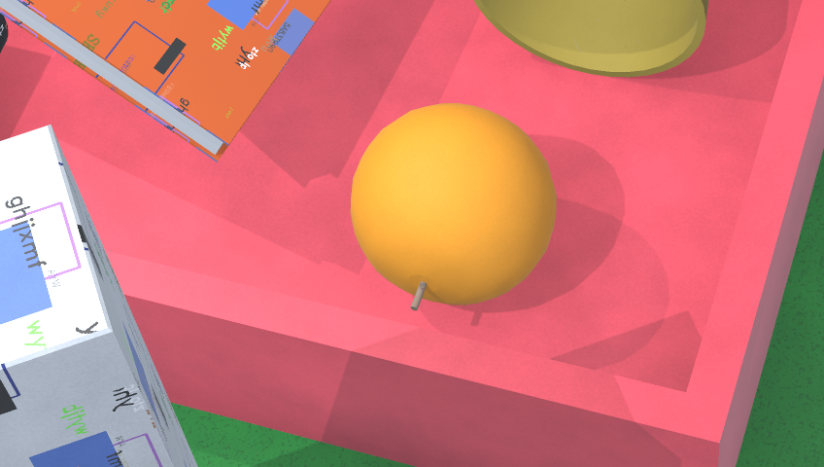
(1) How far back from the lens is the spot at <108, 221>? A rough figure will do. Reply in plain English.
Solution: In camera coordinates, the spot at <108, 221> has a depth of 77 cm.
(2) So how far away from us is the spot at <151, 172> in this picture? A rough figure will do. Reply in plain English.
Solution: The range from the camera to the spot at <151, 172> is 78 cm.
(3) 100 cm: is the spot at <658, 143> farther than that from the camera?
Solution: no
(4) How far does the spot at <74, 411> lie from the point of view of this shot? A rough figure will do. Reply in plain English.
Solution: The camera sees the spot at <74, 411> at a depth of 45 cm.
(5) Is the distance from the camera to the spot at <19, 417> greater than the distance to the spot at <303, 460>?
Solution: no
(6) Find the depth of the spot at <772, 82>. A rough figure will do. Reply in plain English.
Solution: The spot at <772, 82> lies at roughly 77 cm from the camera.
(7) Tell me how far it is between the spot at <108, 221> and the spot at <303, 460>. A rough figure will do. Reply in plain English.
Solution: The vector from the spot at <108, 221> to the spot at <303, 460> has a length of 13 cm.
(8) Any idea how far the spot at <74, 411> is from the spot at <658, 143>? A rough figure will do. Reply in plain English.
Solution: The distance separating the spot at <74, 411> and the spot at <658, 143> is roughly 36 cm.
